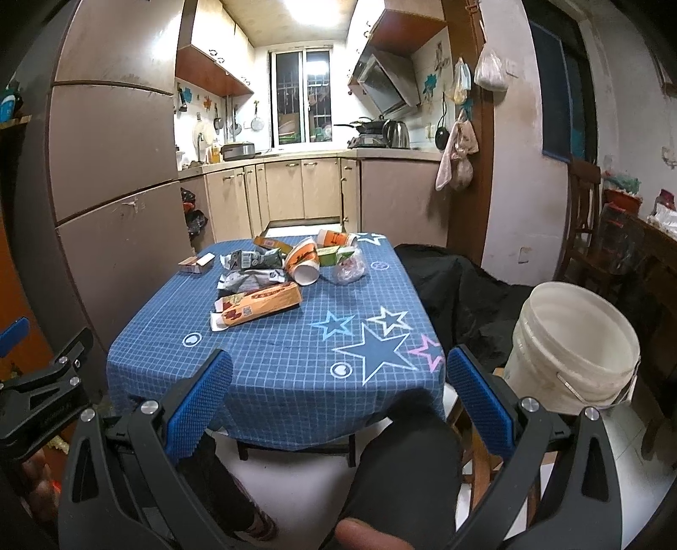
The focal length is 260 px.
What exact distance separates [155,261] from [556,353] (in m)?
1.000

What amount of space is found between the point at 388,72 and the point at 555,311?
1.856m

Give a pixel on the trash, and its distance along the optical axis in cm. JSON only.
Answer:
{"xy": [276, 274], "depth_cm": 50.7}

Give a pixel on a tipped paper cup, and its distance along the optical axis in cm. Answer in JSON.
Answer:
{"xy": [303, 260], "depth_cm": 52.1}

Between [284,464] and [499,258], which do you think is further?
[499,258]

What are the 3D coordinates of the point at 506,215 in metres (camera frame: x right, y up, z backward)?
(0.817, 0.314, -1.068)

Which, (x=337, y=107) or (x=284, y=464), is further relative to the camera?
(x=337, y=107)

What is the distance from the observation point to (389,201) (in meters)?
1.308

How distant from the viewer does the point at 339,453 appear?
0.655 metres

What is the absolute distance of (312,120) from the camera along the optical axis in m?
2.836

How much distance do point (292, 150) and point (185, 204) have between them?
7.090 feet

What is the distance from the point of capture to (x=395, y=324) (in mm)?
406

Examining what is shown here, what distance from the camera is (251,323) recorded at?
1.354ft

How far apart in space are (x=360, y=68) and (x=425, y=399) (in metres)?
2.495

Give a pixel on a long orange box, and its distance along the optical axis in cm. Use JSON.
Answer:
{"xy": [259, 309], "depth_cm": 41.6}

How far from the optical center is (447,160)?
1.051m

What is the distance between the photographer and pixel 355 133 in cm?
284.3

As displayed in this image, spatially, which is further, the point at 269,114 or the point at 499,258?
the point at 269,114

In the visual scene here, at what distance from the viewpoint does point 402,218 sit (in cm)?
135.5

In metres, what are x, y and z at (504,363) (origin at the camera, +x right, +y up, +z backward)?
(0.549, -0.287, -0.714)

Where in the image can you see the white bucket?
(571, 351)
